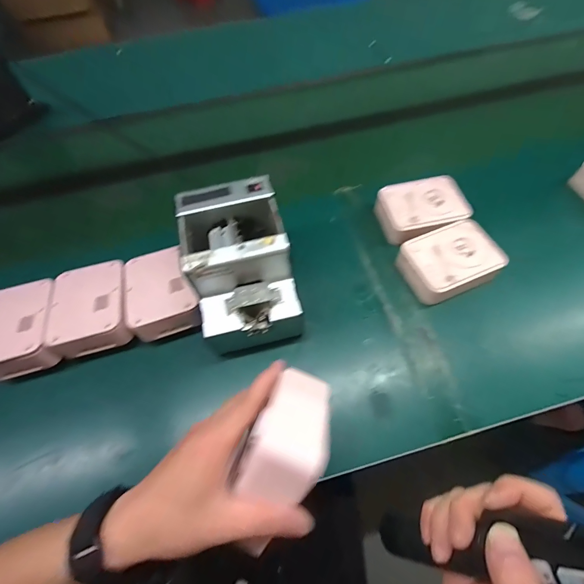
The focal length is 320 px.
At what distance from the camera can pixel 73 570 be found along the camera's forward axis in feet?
0.71

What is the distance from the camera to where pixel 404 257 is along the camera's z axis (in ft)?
1.59

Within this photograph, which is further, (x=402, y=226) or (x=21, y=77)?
(x=21, y=77)

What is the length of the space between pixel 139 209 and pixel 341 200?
425 millimetres

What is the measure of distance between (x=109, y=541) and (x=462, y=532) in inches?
9.65

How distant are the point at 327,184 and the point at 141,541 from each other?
706 millimetres

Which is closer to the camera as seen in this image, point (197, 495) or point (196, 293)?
point (197, 495)

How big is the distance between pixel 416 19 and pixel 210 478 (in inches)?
67.94

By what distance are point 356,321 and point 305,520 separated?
29.3 centimetres

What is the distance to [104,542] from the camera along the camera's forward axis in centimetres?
22.4

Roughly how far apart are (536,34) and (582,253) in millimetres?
1203

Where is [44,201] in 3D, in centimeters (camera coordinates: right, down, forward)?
(-50.4, -18.5, 65.5)

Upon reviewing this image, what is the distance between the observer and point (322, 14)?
1.19 meters

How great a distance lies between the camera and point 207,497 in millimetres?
233

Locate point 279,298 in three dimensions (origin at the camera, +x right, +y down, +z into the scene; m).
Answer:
(-0.015, 0.008, 0.405)

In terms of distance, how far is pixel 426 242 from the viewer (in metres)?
0.49

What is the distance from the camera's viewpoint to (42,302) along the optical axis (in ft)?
1.47

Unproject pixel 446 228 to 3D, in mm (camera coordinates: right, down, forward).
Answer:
(239, -98, 497)

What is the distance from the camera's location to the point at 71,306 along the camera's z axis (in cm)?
44.4

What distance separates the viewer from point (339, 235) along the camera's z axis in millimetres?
547

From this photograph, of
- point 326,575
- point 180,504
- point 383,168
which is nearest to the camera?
point 180,504

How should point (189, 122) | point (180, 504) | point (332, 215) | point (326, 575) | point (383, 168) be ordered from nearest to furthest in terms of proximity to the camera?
point (180, 504) < point (326, 575) < point (332, 215) < point (189, 122) < point (383, 168)
